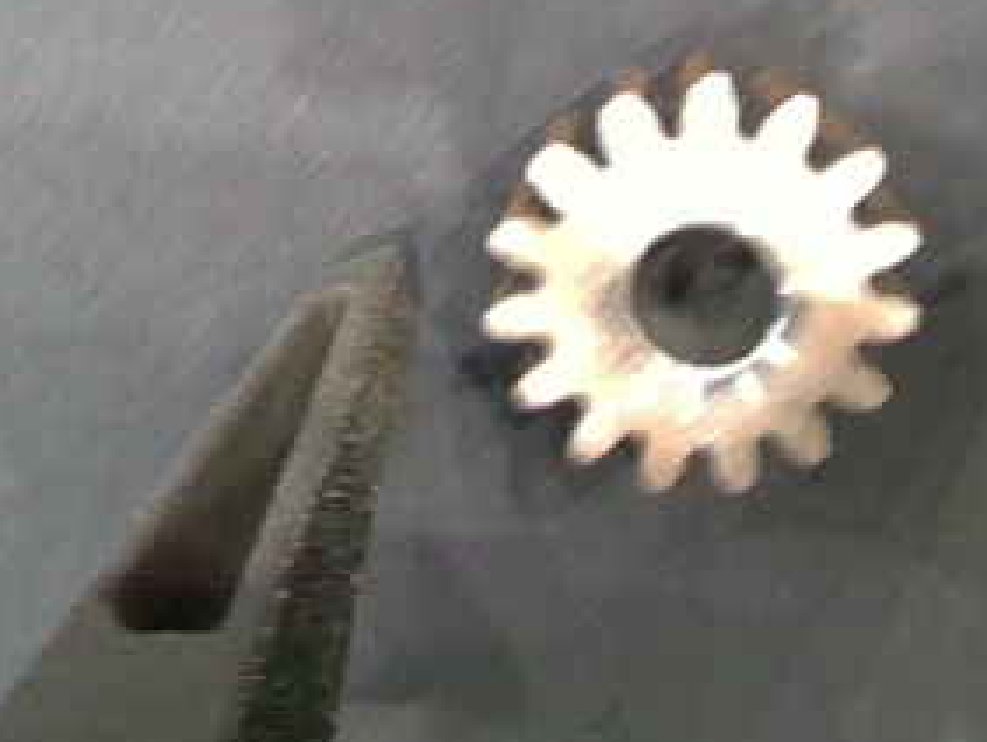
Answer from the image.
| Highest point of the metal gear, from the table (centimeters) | 2.5 |
